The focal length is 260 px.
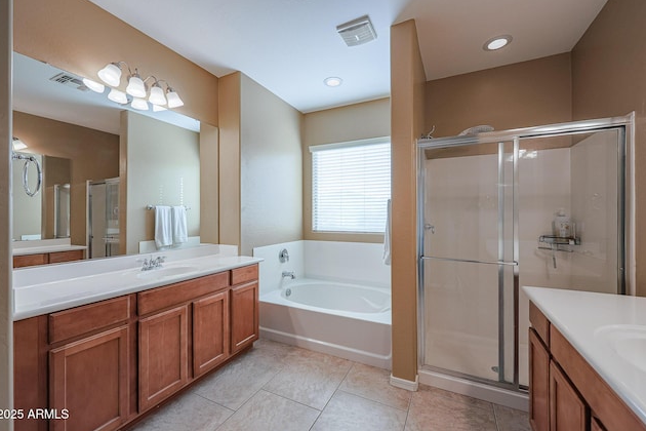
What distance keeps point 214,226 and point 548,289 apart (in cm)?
257

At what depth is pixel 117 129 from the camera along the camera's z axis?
1.92 m

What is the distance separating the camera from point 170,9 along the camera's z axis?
69.1 inches

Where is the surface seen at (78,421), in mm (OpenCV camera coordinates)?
(-1127, 946, 1214)

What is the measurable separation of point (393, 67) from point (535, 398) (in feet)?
6.94

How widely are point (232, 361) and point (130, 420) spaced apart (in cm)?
82

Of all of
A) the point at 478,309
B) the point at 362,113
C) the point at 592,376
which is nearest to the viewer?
the point at 592,376

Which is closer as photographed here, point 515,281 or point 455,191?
point 515,281

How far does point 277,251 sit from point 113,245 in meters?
1.50

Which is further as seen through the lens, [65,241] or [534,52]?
[534,52]

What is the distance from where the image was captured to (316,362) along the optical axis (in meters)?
2.16

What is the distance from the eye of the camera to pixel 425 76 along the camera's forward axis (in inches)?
98.2

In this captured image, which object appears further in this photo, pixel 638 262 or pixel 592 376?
pixel 638 262

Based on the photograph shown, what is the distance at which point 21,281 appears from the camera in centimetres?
143

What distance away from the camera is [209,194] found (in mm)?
2589

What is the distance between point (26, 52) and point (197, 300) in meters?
1.70

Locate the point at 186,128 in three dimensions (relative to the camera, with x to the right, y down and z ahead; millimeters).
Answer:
(-1259, -797, 2416)

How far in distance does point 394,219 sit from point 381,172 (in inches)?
52.9

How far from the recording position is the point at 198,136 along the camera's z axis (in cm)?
254

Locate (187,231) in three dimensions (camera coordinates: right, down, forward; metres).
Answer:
(-1.25, 0.15, 2.43)

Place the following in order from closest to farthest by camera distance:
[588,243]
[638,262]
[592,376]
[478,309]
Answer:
1. [592,376]
2. [638,262]
3. [588,243]
4. [478,309]

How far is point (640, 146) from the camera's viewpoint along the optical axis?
140cm

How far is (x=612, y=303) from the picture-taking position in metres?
1.17
